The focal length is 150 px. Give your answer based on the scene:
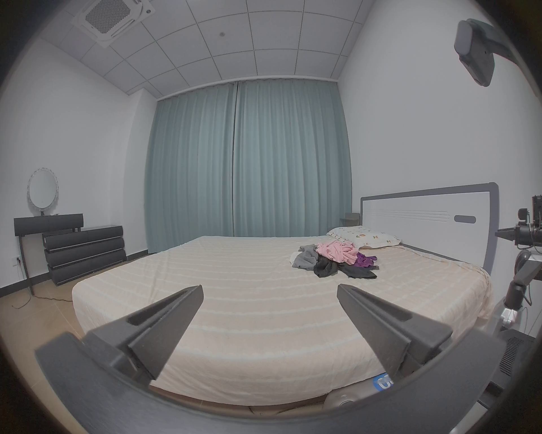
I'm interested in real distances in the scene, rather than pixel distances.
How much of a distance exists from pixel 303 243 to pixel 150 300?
1.20 meters

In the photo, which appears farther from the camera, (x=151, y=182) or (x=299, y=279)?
(x=151, y=182)

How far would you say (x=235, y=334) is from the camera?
31.3cm

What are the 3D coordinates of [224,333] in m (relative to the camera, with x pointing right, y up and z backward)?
(-0.121, -0.309, -0.313)

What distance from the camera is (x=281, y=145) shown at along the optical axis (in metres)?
1.92

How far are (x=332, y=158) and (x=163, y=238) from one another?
291.0cm

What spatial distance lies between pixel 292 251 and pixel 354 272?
51.9cm

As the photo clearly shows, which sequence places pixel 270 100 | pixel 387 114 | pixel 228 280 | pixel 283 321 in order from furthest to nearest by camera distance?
pixel 270 100, pixel 387 114, pixel 228 280, pixel 283 321

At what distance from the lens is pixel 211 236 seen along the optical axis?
1.66 m

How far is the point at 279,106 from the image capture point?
1.89 meters

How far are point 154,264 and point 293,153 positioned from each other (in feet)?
6.43

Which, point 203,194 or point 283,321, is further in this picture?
point 203,194

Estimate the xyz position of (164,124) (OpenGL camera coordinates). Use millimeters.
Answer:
(-1855, 1610, -1951)

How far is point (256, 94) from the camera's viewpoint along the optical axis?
1883 mm

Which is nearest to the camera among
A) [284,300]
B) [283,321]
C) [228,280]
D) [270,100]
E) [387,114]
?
[283,321]

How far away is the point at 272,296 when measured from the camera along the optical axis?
504 millimetres

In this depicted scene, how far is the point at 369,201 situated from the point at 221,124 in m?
2.27

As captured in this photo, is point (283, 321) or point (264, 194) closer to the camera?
point (283, 321)

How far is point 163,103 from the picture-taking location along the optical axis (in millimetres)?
1936

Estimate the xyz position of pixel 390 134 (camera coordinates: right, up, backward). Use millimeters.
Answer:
(1128, 768, -1017)

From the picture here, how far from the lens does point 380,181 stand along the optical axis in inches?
50.47

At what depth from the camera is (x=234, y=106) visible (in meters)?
1.90

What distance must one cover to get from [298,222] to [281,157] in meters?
0.92
